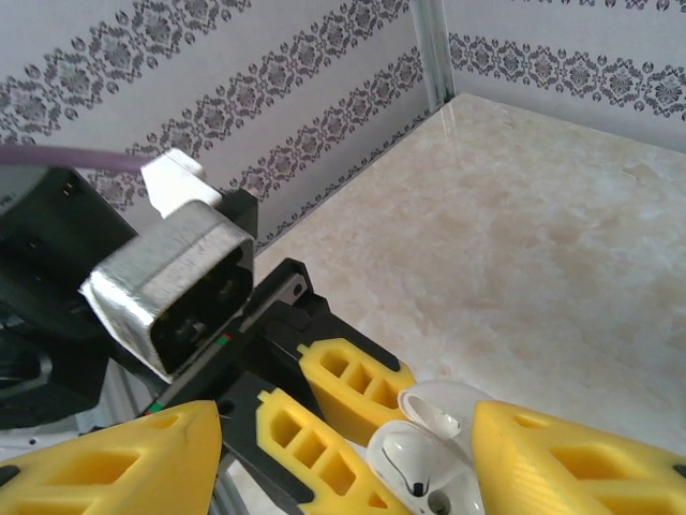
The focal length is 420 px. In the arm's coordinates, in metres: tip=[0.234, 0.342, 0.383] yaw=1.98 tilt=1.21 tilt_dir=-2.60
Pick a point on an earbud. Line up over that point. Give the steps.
Earbud: at (407, 461)
Spot straight below the gripper: (400, 481)
Error right in the picture ≈ 0.003 m
Error up in the picture ≈ 0.005 m
Picture right, in the arm's axes = (cos(yaw), sin(yaw)) = (cos(1.98), sin(1.98)) = (-0.398, 0.917)
Picture up, in the arm's axes = (-sin(yaw), cos(yaw)) = (-0.917, -0.398)
Move = error right * picture right + error up * picture up = 0.003 * (-0.398, 0.917) + 0.005 * (-0.917, -0.398) = (-0.006, 0.001) m
Goal = tip + move = (0.234, 0.342) + (-0.006, 0.001) = (0.228, 0.343) m
Distance to move = sqrt((-0.006)^2 + 0.001^2) = 0.006 m
Lined up before the move (within 0.02 m)? 0.006 < 0.02, so yes
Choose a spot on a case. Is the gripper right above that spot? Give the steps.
Case: at (429, 477)
Spot straight below the gripper: (400, 481)
Error right in the picture ≈ 0.009 m
Error up in the picture ≈ 0.000 m
Picture right, in the arm's axes = (cos(yaw), sin(yaw)) = (cos(1.98), sin(1.98)) = (-0.398, 0.917)
Picture up, in the arm's axes = (-sin(yaw), cos(yaw)) = (-0.917, -0.398)
Move = error right * picture right + error up * picture up = 0.009 * (-0.398, 0.917) + 0.000 * (-0.917, -0.398) = (-0.004, 0.008) m
Goal = tip + move = (0.234, 0.342) + (-0.004, 0.008) = (0.230, 0.350) m
Distance to move = sqrt((-0.004)^2 + 0.008^2) = 0.009 m
Lined up (within 0.02 m)? 0.009 < 0.02, so yes
